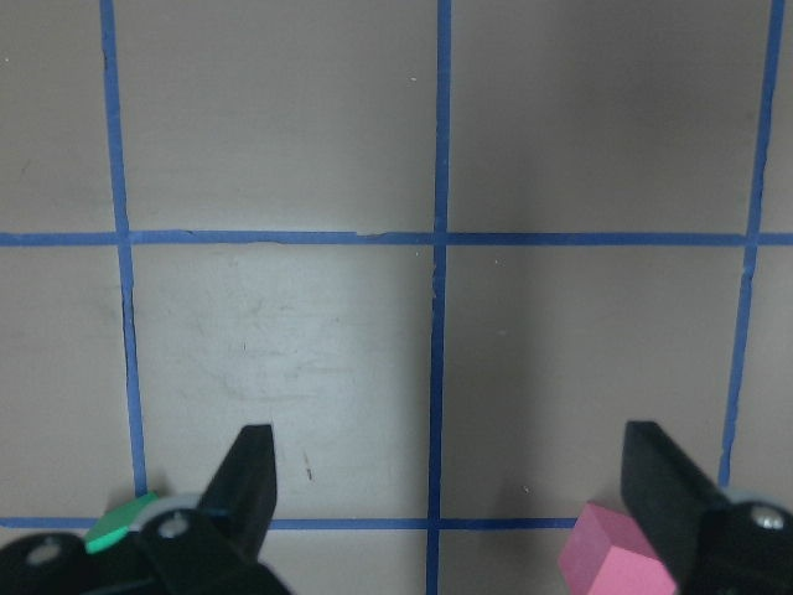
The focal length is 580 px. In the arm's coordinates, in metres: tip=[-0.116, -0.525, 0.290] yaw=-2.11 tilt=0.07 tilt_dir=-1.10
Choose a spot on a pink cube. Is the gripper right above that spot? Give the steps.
Pink cube: pixel (607, 558)
Where the gripper would land: (417, 289)
Offset right in the picture ~ 0.135 m
Offset up in the picture ~ -0.194 m
Picture right, in the arm's axes = (cos(yaw), sin(yaw)) = (cos(-2.11), sin(-2.11)) = (-0.513, -0.858)
Picture up, in the arm's axes = (-sin(yaw), cos(yaw)) = (0.858, -0.513)
Move = offset right * picture right + offset up * picture up = 0.135 * (-0.513, -0.858) + (-0.194) * (0.858, -0.513) = (-0.236, -0.016) m
Goal = tip + move = (-0.116, -0.525) + (-0.236, -0.016) = (-0.352, -0.541) m
Distance to move = sqrt((-0.236)**2 + (-0.016)**2) = 0.237 m
Lined up (within 0.02 m)? 0.237 >= 0.02, so no
